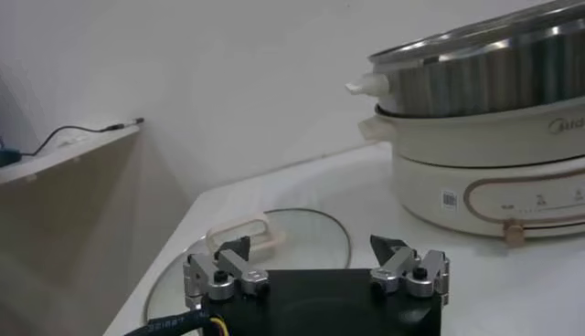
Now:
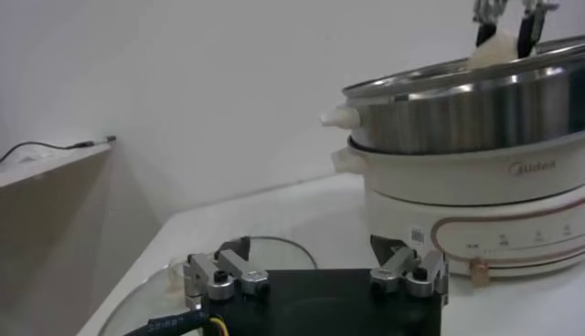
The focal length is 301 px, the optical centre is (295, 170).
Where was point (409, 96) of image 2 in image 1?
[440, 57]
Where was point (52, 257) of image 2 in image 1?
[94, 236]
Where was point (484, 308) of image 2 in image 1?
[519, 267]
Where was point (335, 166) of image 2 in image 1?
[364, 135]
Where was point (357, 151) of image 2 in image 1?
[386, 118]
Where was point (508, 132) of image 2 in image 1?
[548, 88]
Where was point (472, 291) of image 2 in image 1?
[506, 252]
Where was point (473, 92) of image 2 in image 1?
[509, 48]
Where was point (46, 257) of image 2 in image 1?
[88, 236]
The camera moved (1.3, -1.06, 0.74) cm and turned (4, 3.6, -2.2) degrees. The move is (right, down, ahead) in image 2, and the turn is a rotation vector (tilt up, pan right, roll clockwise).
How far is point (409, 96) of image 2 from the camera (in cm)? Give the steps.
Match in image 1: (440, 57)
Lens distortion: small
Corrected for the turn = (440, 57) rotated by (-4, -3.6, 2.2) degrees = (418, 88)
Shift in x = 418 − 409 = 9 px, too small to triangulate
Estimated depth ≈ 28.3 cm
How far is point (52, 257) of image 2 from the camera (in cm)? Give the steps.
Match in image 1: (94, 236)
Lens distortion: small
Corrected for the turn = (94, 236) rotated by (-4, -3.6, 2.2) degrees = (58, 253)
Shift in x = 58 − 52 = 6 px, too small to triangulate
Estimated depth ≈ 78.3 cm
